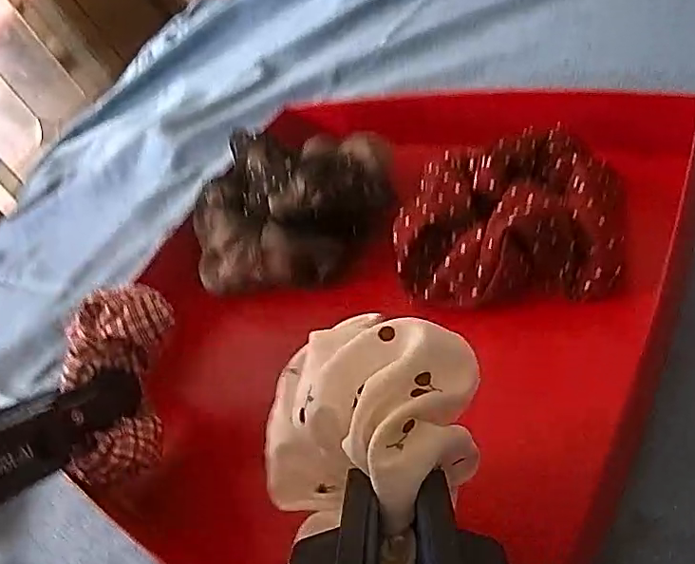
Order point <380, 65> and point <117, 550> by distance to the camera: which is closest? Point <117, 550> is closer.
At which pixel can you see a white cherry-print scrunchie, and how far away, in inches? If something is missing from the image, reply 'missing'. <373, 391>, 4.6 inches
